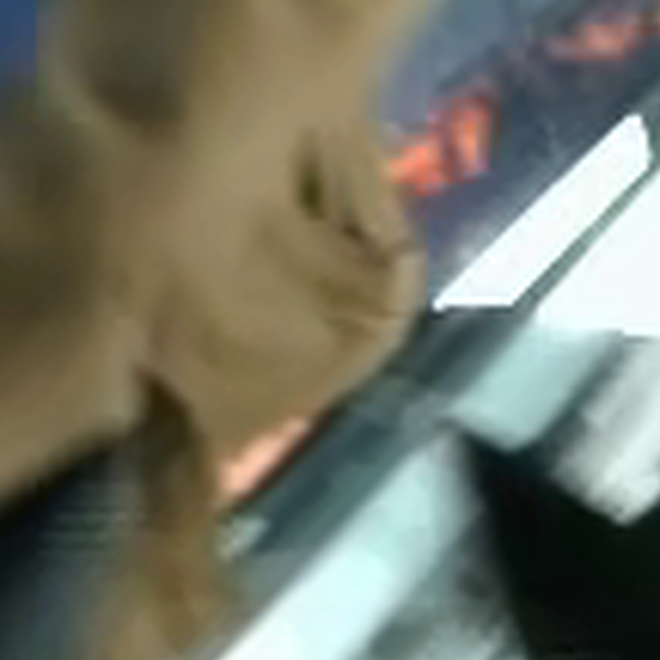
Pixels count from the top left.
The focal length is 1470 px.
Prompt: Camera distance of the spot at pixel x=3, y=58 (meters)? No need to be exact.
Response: about 0.41 m

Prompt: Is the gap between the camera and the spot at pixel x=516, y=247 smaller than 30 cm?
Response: no

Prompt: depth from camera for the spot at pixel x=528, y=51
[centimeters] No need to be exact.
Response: about 62 cm

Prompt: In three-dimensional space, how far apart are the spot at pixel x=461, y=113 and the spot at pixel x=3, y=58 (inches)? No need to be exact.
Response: about 9 in

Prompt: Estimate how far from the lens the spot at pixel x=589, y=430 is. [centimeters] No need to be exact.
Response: about 67 cm

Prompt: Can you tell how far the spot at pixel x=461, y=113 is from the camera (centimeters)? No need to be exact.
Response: about 58 cm

